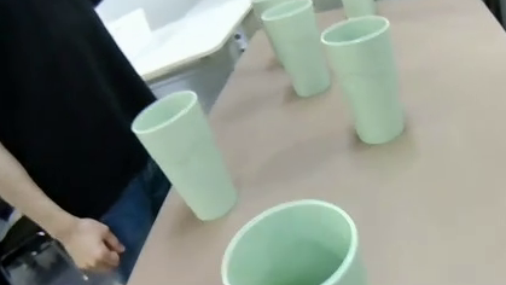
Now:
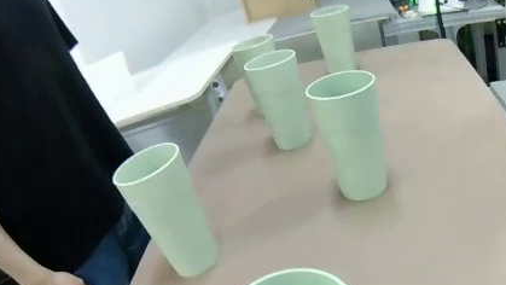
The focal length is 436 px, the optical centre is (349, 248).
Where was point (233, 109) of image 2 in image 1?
[252, 58]
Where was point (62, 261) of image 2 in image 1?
[87, 208]
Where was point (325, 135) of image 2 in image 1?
[340, 80]
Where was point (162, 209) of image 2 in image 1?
[180, 154]
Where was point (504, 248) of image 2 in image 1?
out of view
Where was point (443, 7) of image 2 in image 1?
out of view
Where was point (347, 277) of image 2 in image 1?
[361, 217]
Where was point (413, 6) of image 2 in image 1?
out of view
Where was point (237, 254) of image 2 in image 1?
[255, 197]
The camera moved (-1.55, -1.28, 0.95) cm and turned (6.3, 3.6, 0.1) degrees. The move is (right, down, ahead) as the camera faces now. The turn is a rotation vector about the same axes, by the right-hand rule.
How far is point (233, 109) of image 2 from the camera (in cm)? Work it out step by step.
Same point in image 1: (252, 58)
Lens distortion: too large to triangulate
Estimated depth ~ 99.3 cm
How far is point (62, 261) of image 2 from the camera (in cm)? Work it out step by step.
Same point in image 1: (87, 208)
Lens distortion: too large to triangulate
Estimated depth ~ 67.2 cm
